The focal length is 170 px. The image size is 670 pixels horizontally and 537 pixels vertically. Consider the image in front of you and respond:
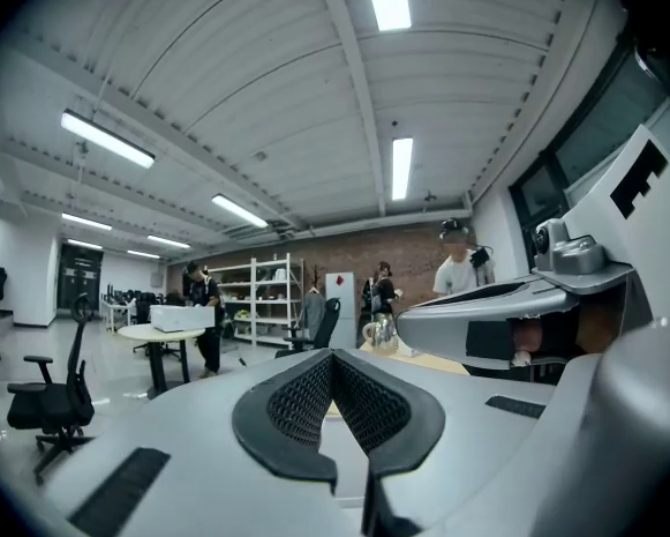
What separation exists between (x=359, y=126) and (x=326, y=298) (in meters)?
2.74

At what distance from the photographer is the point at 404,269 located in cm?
348.1

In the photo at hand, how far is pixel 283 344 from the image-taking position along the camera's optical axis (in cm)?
354.7

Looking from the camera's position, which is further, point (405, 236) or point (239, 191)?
point (405, 236)

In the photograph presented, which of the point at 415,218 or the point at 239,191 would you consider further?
the point at 415,218

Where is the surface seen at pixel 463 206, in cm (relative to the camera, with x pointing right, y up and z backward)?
(275.4, 131.7, -315.3)

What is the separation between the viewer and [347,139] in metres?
1.77

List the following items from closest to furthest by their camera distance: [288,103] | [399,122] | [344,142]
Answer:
[288,103]
[399,122]
[344,142]

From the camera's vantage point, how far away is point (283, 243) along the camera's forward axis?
4.35 metres

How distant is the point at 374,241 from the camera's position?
146.29 inches

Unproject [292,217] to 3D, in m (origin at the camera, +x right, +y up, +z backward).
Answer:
(-0.924, 1.104, -3.631)

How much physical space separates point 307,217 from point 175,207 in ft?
9.48

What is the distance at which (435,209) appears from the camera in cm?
346.5

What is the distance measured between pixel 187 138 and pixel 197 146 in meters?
0.16

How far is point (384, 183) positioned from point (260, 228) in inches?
113.13

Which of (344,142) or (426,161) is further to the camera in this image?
(426,161)

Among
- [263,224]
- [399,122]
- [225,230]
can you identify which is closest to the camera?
[399,122]

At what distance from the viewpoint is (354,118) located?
1.48m

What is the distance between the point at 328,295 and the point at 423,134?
2.90 m

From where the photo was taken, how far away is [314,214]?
380.6 cm

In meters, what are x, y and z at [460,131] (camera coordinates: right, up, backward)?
(1.521, 1.628, -1.487)

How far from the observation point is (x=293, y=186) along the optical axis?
2.68 meters

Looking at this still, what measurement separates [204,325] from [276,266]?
2.28 m
